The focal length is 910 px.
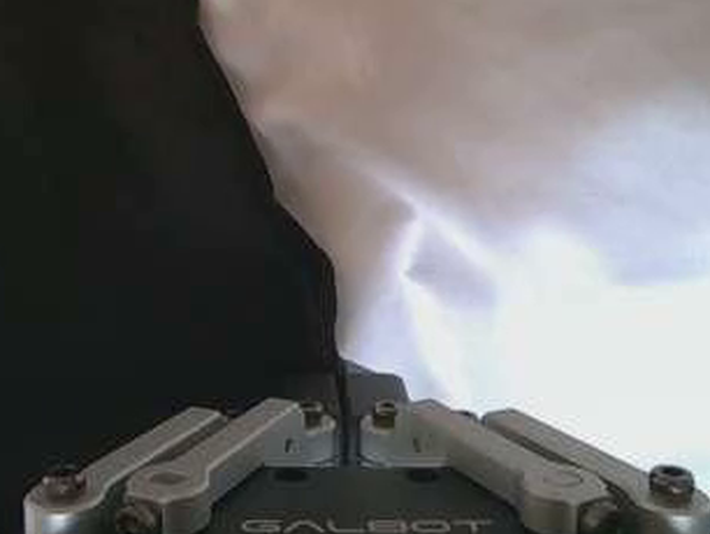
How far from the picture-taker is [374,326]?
0.776ft

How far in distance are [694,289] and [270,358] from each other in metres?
0.107

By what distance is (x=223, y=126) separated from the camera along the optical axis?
250 mm

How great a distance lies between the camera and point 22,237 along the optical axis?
0.255 meters

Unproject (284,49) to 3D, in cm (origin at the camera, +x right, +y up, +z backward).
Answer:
(-2.0, 6.1, -24.9)

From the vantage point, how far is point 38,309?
25.2 centimetres

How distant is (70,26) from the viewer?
0.868 feet

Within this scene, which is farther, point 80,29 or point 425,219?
point 80,29

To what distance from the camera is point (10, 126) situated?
261 mm

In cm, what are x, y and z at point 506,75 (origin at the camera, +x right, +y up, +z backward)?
(3.9, 5.0, -23.4)

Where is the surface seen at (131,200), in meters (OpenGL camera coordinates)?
(-0.063, 0.019, -0.252)

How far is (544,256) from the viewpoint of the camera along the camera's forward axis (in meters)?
0.228

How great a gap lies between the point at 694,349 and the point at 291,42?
0.428 feet

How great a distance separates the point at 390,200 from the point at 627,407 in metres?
0.077

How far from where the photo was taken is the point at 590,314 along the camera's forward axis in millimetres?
228

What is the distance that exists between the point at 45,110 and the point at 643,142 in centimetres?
16.7

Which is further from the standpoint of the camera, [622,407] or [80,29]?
[80,29]

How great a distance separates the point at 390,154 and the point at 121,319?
8.7 cm

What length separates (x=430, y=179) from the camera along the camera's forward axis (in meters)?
0.233

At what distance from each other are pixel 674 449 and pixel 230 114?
0.472 feet
